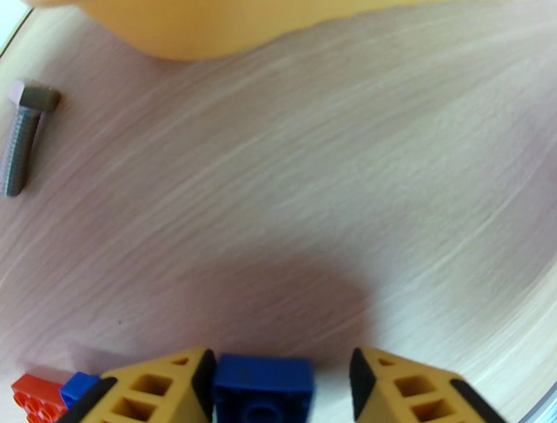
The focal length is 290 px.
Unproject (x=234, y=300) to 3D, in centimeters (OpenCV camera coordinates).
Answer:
(-1.6, 2.8, 9.6)

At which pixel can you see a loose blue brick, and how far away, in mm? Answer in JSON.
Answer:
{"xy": [263, 386], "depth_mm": 74}

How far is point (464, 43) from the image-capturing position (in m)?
0.09

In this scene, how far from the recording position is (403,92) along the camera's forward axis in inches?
3.60

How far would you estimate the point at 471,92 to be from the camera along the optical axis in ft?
0.30

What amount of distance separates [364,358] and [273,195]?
0.06 m

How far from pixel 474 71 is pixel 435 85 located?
27mm

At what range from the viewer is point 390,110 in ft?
0.30

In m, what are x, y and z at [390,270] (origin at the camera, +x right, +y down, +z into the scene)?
(0.039, 0.018, 0.097)

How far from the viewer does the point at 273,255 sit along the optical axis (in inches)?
3.76

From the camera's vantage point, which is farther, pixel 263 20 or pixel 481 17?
pixel 481 17

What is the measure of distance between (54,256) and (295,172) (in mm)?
105

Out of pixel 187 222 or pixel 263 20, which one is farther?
pixel 187 222

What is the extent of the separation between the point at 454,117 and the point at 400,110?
2.5cm

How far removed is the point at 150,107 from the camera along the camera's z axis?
9.0 cm

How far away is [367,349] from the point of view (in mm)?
86

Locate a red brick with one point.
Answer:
[32,395]

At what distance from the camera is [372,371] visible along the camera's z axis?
0.07 metres
